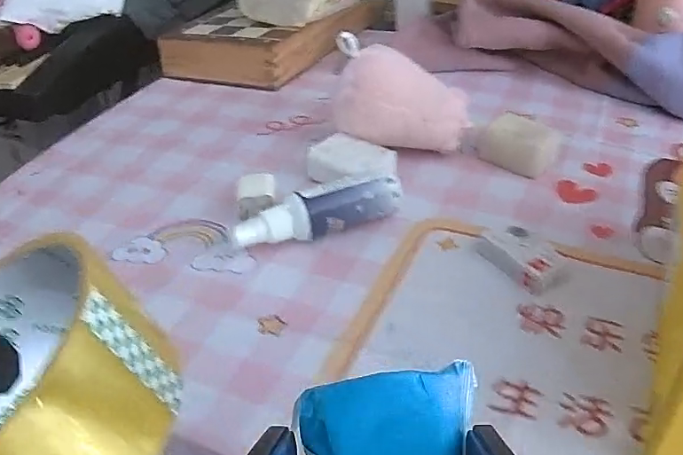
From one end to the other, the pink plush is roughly 0.104 meters.
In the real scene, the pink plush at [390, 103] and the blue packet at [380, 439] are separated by 0.383 meters, point to point.
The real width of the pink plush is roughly 0.067 meters.
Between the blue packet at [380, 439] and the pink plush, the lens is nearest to the blue packet.
